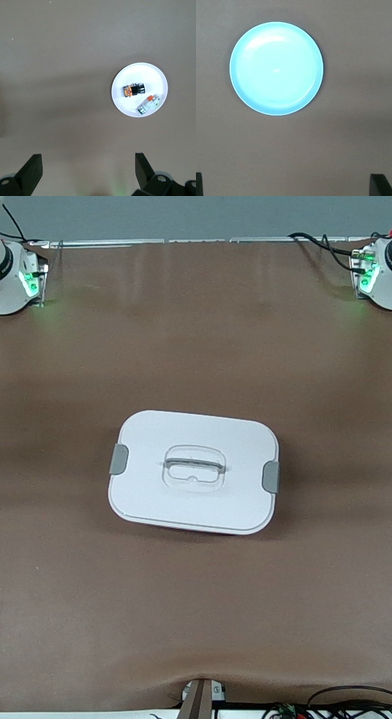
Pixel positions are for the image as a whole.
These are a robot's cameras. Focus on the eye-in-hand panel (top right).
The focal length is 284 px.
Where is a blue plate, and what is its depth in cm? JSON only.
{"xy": [276, 68], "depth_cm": 57.6}
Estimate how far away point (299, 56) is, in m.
0.571
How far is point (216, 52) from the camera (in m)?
0.580
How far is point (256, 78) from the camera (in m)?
0.580
